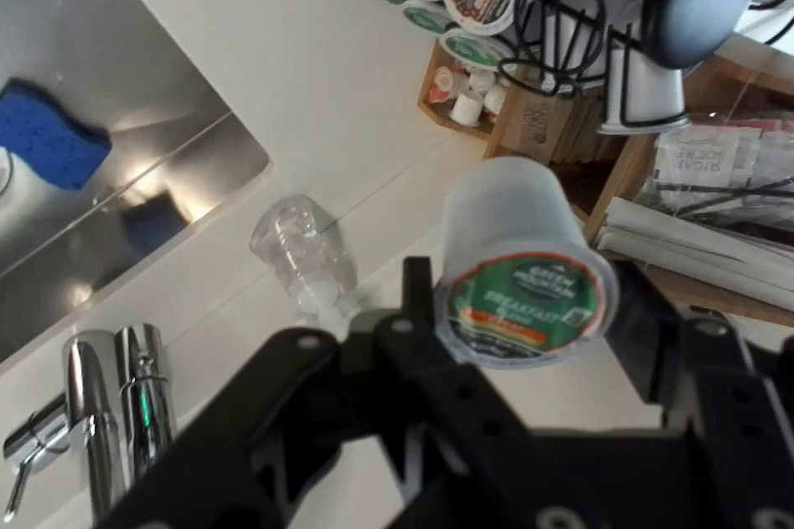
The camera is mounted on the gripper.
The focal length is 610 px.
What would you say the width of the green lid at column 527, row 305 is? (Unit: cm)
The real width of the green lid at column 527, row 305 is roughly 3.9 cm.
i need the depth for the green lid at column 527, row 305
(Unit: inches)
From where the picture was taken, the green lid at column 527, row 305 is about 5.8 in away.
